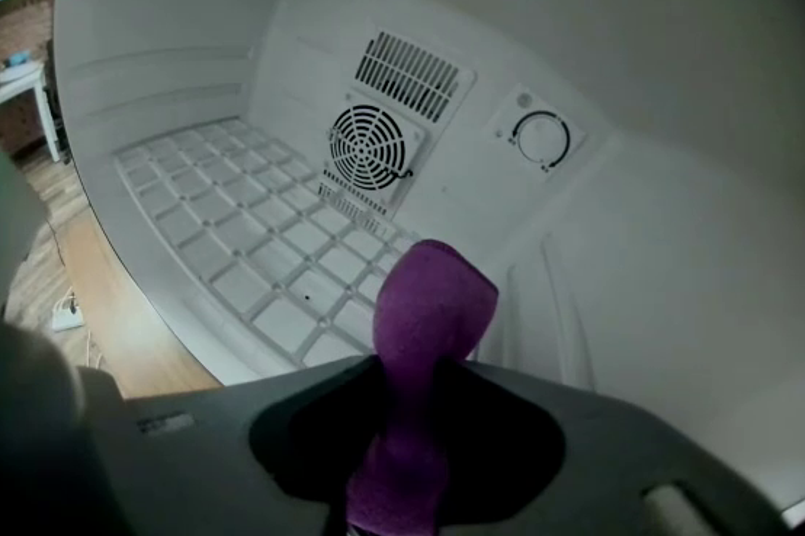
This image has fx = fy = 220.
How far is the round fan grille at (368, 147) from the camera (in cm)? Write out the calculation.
Physical span ≈ 7.9 cm
Opposite edges: (368, 105), (368, 191)
Span in pixels = 191 - 105 = 86 px
Depth = focal length × physical span / span in pixels = 220 × 7.9 / 86 = 20.2 cm
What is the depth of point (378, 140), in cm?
18.0
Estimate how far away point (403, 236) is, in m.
0.222
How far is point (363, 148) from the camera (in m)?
0.188
